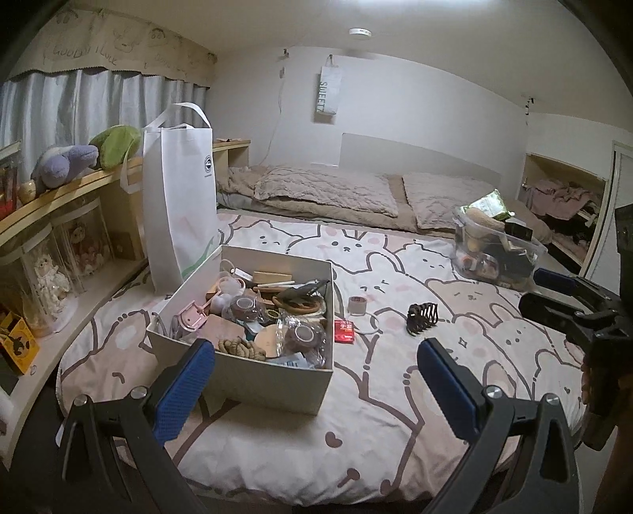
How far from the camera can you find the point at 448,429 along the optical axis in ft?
0.953

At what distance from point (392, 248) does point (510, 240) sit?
46.2cm

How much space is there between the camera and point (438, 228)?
106.2 centimetres

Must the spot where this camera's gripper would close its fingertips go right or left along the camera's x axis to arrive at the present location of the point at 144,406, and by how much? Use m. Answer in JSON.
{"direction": "left", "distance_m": 0.057}

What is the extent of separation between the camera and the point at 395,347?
1.542ft

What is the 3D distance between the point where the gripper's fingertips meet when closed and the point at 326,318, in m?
0.325

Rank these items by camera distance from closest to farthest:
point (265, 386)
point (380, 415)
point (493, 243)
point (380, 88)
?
point (265, 386), point (380, 415), point (493, 243), point (380, 88)

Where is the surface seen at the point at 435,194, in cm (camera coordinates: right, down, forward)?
(63.6, -40.2, 111.1)

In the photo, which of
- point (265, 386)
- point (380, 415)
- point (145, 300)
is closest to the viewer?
point (265, 386)

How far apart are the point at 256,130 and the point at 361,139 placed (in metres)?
0.639

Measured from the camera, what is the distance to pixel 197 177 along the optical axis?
0.476 m

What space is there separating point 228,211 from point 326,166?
658 millimetres

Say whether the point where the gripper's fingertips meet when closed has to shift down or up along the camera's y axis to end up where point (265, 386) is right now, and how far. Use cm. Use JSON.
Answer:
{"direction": "down", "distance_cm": 11.9}

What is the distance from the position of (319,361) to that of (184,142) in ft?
1.621

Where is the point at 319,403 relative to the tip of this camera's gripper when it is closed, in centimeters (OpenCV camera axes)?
(0.9, 15.4, 18.0)

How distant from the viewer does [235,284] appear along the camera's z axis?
45.2cm

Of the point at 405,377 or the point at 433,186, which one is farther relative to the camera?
the point at 433,186

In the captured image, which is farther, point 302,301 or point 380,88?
point 380,88

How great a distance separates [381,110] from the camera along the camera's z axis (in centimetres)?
116.9

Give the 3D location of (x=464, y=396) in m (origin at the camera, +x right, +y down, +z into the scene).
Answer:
(0.054, 0.045, 0.066)

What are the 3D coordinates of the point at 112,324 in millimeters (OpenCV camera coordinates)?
(-432, 113, 380)

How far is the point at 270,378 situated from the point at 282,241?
0.599 meters

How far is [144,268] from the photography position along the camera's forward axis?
1.868 ft

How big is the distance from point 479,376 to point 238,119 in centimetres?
166.6

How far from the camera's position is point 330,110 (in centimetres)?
112.6

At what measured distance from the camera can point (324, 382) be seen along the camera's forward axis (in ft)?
0.934
